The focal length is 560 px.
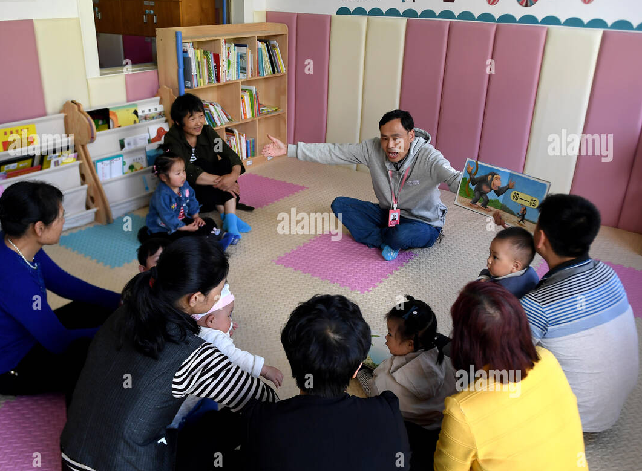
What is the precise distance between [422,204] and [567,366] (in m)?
1.79

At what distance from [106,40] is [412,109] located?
2.87 metres

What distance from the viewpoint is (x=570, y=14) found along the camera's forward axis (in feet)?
12.3

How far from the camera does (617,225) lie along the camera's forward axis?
4.01 meters

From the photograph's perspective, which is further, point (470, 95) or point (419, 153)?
point (470, 95)

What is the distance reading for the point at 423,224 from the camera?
349 cm

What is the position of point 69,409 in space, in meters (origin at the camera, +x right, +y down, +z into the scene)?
(-0.70, 0.49, 1.54)

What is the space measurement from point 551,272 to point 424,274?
4.37ft

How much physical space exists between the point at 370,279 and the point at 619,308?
5.02 ft

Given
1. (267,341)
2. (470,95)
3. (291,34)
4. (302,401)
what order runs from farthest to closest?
(291,34)
(470,95)
(267,341)
(302,401)

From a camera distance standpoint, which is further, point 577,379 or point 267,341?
point 267,341

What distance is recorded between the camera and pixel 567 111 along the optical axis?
390cm

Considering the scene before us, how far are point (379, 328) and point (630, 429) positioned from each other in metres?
1.11

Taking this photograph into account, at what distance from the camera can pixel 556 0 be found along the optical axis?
12.4ft

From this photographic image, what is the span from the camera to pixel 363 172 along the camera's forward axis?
16.2 ft

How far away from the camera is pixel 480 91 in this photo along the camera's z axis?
4.18 meters

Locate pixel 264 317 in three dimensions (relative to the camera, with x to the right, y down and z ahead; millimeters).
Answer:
(-286, 413, 2798)

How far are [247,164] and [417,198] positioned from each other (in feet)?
6.43

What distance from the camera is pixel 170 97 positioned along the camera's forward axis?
415 cm

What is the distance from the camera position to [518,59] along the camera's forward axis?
157 inches

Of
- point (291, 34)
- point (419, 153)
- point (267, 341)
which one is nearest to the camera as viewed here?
point (267, 341)

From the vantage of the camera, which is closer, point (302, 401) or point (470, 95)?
point (302, 401)

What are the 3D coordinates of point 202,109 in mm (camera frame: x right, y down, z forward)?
(-776, -825, 3682)
